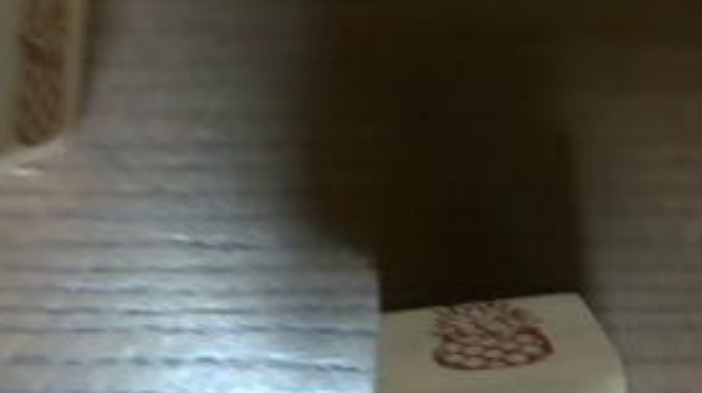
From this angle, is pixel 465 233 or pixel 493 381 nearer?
pixel 493 381

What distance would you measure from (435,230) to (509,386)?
0.101ft

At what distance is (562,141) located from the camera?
12.0 centimetres

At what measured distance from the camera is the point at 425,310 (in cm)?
12.5

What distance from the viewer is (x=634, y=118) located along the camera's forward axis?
119 millimetres

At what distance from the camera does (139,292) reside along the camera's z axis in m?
0.128

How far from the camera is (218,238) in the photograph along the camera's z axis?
0.126 metres

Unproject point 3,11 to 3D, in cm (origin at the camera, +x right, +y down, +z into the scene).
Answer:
(-3.9, -2.1, 9.5)

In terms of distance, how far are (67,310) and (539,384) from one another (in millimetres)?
73

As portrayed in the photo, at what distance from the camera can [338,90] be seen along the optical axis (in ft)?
0.396

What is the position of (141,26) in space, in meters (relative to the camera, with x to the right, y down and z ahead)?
(-0.030, -0.024, 0.120)

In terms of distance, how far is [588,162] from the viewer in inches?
4.74

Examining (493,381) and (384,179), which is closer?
(493,381)

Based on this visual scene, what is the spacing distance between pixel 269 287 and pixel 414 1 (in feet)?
0.155

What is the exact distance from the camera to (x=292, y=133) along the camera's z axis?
12.2 cm

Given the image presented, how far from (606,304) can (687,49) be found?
3.9 cm

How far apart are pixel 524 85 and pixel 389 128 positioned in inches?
0.80

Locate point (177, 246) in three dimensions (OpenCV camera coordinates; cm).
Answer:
(-2.6, 0.8, 12.6)

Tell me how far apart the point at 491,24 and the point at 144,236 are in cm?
6.0

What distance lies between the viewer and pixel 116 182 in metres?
0.125

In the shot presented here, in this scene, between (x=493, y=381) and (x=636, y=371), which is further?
(x=636, y=371)
